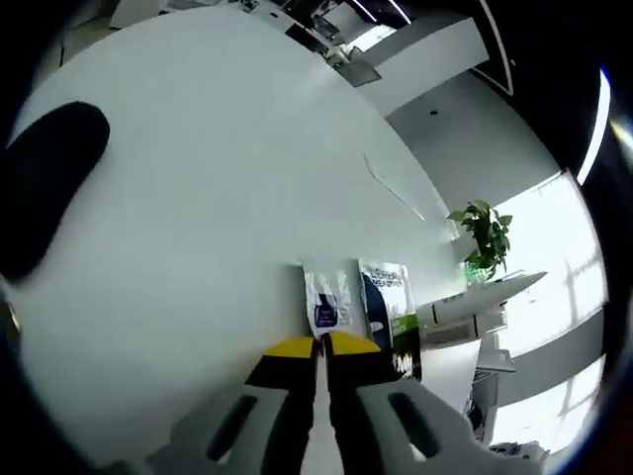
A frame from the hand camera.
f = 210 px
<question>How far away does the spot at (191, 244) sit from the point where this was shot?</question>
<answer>The distance between the camera and the spot at (191, 244) comes out to 9.7 cm.</answer>
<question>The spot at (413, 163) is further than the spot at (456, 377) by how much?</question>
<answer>The difference in camera distance, the spot at (413, 163) minus the spot at (456, 377), is 49.5 cm.</answer>
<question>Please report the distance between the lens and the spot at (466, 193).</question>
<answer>Measured from the camera, the spot at (466, 193) is 206.8 cm away.</answer>
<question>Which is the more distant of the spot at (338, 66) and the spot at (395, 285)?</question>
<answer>Between the spot at (338, 66) and the spot at (395, 285), the object deeper in the scene is the spot at (338, 66).</answer>
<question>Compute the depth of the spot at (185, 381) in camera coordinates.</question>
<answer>From the look of it, the spot at (185, 381) is 6.6 cm from the camera.</answer>
